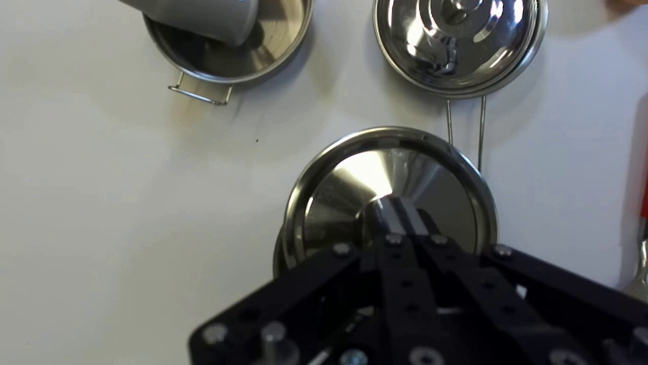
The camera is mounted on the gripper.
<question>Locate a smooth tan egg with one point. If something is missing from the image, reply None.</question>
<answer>None</answer>
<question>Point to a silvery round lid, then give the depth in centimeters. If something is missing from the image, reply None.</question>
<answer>[345, 203], 18 cm</answer>
